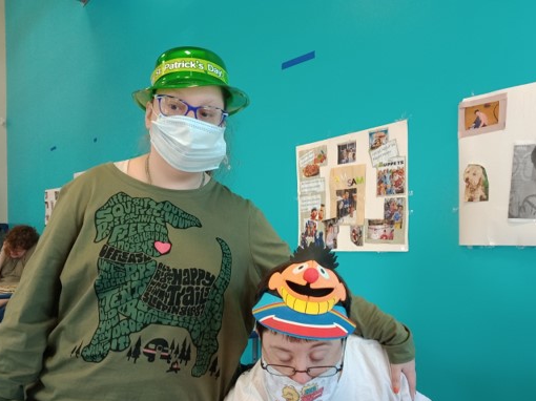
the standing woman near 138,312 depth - 1.5 m
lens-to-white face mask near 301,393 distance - 1.5 m
